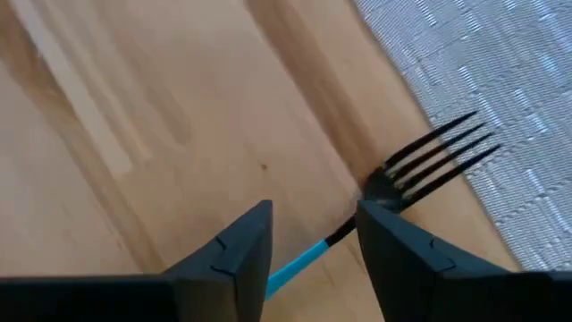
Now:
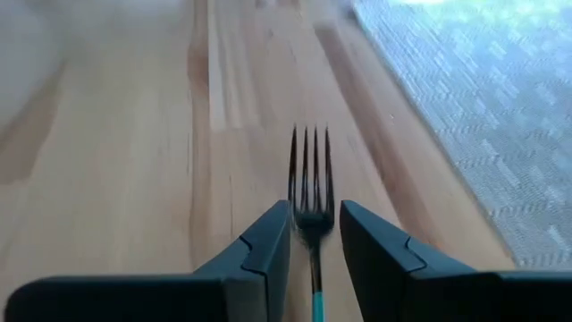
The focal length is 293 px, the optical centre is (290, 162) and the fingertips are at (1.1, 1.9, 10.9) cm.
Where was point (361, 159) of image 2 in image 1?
[319, 147]
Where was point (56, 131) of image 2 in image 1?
out of view
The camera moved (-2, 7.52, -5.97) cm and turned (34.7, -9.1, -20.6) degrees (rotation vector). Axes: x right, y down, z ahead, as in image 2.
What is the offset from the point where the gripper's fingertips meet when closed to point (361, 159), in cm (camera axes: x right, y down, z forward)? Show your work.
Match in image 1: (319, 147)
Lens distortion: small
With the camera's turn undone = (319, 147) rotated by (-34.7, 9.1, 20.6) degrees = (345, 367)
Parallax in y = 367 - 159 = 208 px
Pixels from centre = 367 - 162 = 205 px
Depth = (focal length * move down - pixels from centre * move ahead) / parallax = (293 * 7.52 - 205 * (-5.97)) / 208 = (2203.36 - (-1223.85)) / 208 = 3427.21 / 208 = 16.5 cm
Right of the camera = (x - centre x) * depth / focal length = (361 - 290) * 16.5 / 293 = 4.0 cm
Down from the camera = (y - centre y) * depth / focal length = (159 - 162) * 16.5 / 293 = -0.2 cm
From the fingertips = (right, down, depth) - fingertips = (4.0, -0.2, 16.5) - (1.1, 1.9, 10.9) = (2.9, -2.1, 5.6) cm
Between the fingers? no
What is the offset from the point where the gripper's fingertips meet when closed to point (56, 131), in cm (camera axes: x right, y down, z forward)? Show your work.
Match in image 1: out of view, so can't triangulate
Depth ≈ 17.9 cm
Right of the camera ≈ -14.5 cm
Down from the camera ≈ -1.9 cm
From the fingertips = (right, down, depth) - fingertips = (-14.5, -1.9, 17.9) - (1.1, 1.9, 10.9) = (-15.6, -3.8, 7.0) cm
Between the fingers? no
